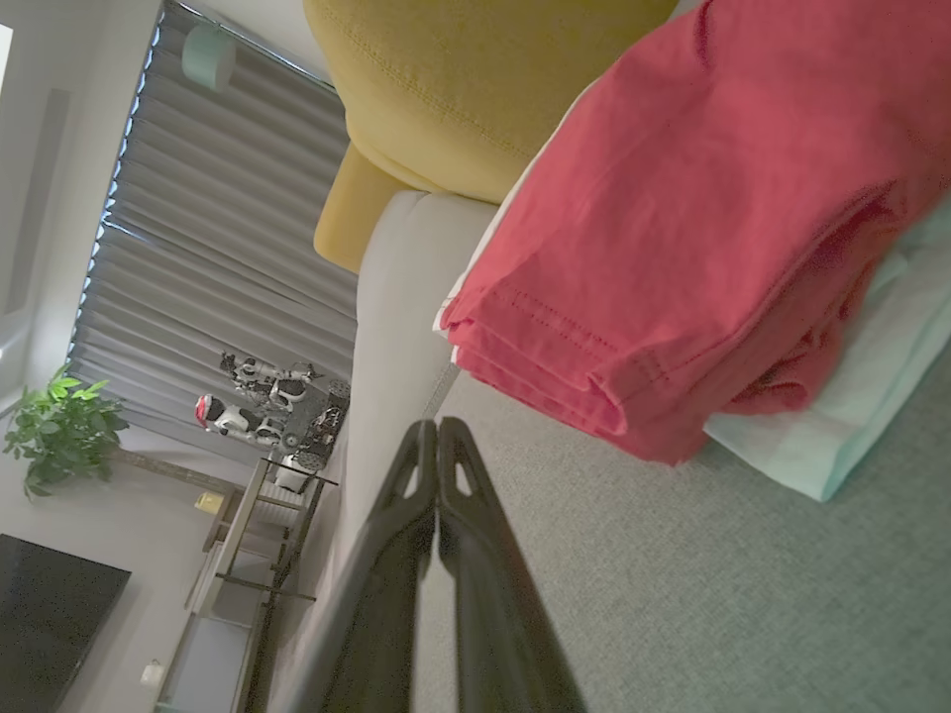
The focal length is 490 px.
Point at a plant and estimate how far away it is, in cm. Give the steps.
Location: (63, 422)
Opposite edges: (43, 388), (85, 477)
Size in pixels = sqrt((85 - 43)^2 + (477 - 388)^2) = 98 px
Real size: about 64.2 cm
Distance from the camera = focal length * real size / size in pixels = 490 * 64.2 / 98 = 321.0 cm
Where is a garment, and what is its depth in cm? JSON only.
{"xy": [773, 135], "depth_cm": 13.5}
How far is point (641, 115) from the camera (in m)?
0.172
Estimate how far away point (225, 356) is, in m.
3.592
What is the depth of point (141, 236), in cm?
346.0
